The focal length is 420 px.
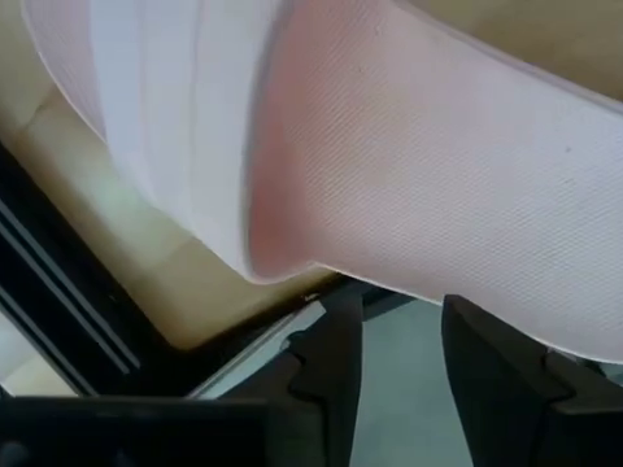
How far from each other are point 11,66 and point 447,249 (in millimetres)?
215

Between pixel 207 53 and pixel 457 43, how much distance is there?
2.61 inches

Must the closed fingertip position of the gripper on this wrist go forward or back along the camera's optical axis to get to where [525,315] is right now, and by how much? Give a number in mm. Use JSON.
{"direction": "forward", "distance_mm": 23}

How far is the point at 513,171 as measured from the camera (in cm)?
11.7

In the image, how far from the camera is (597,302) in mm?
119

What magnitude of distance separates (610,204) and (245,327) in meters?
0.175

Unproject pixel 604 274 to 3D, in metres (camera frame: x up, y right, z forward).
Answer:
(-0.012, 0.087, 0.116)

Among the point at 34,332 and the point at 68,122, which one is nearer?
the point at 68,122

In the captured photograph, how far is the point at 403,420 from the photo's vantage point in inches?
8.33

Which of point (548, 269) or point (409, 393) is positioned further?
point (409, 393)

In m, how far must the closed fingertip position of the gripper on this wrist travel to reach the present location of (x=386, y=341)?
0.090

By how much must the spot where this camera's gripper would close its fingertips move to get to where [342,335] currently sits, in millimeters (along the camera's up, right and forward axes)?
(1, -15, -28)

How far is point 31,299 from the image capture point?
9.70 inches

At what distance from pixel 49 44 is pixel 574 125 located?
0.181m

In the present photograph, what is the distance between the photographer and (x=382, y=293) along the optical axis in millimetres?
184

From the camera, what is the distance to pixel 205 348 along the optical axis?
9.53 inches

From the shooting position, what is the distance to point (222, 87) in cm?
10.6

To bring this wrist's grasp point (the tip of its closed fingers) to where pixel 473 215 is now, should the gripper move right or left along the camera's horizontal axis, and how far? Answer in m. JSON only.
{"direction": "right", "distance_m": 0.029}

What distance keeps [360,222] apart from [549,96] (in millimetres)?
67

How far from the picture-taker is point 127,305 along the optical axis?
24.2 cm

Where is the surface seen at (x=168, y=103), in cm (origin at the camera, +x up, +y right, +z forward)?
(3.5, -3.8, 11.7)

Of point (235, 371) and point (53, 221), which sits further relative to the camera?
point (53, 221)

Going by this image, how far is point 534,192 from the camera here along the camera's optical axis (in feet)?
0.384

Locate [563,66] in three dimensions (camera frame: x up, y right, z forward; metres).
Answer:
(0.053, 0.080, 0.126)

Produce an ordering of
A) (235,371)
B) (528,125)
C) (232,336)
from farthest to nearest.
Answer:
(232,336)
(235,371)
(528,125)

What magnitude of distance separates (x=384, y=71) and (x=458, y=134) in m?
0.028

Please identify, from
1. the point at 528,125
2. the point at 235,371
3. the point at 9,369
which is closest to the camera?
the point at 528,125
